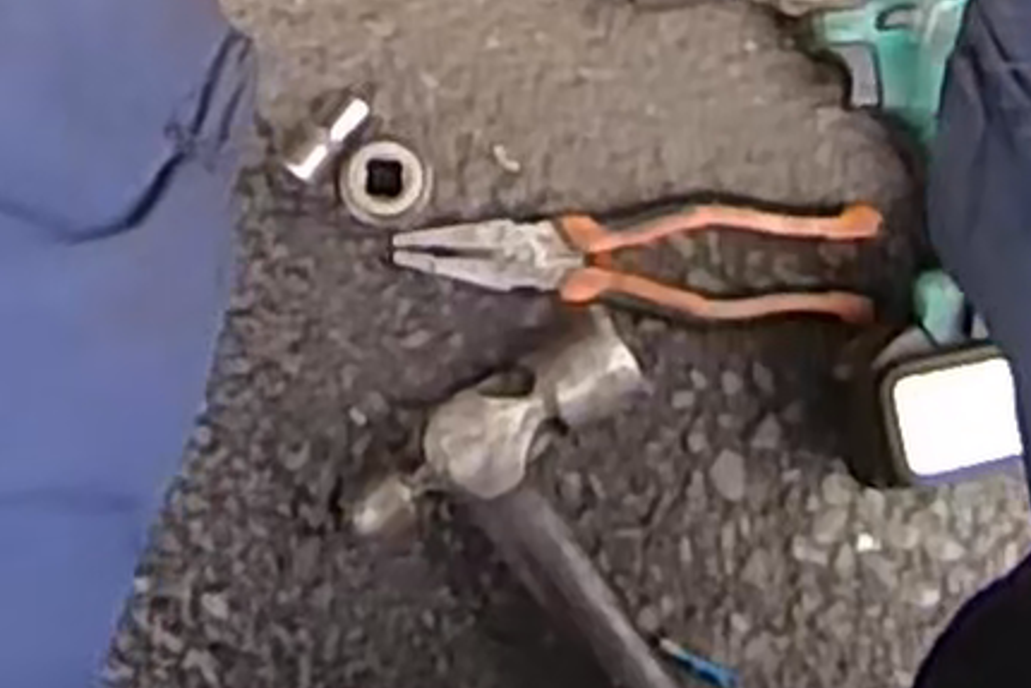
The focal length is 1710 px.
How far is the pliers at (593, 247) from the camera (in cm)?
70.5
